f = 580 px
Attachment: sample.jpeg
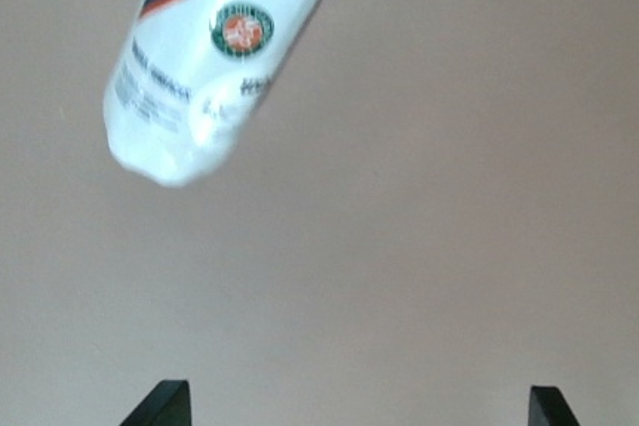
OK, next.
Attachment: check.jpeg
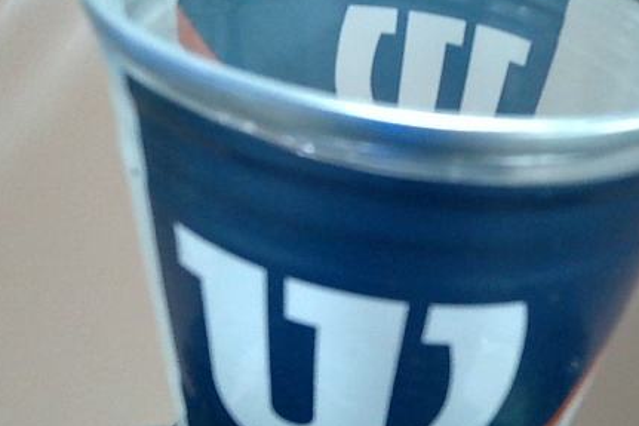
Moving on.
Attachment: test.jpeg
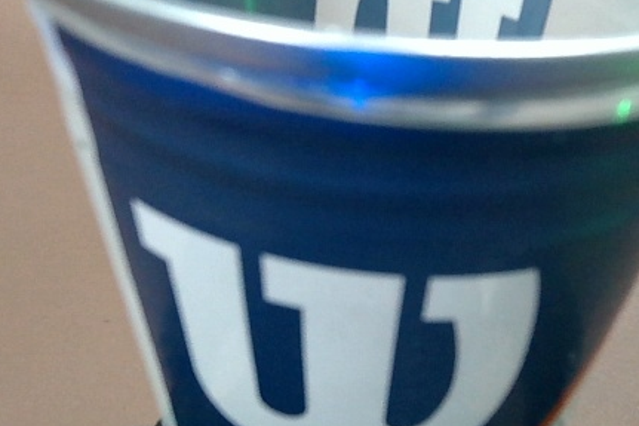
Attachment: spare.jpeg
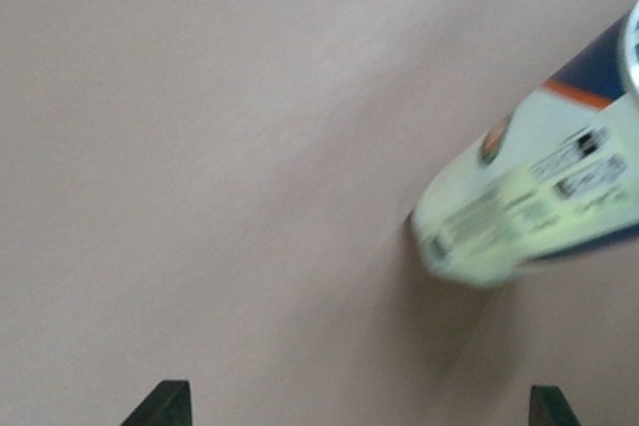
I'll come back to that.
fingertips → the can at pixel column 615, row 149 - 121mm
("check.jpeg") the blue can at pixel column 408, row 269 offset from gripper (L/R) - right by 12mm
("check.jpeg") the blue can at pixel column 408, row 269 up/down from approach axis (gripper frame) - up by 62mm
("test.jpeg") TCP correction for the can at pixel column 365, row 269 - right by 7mm, then up by 62mm
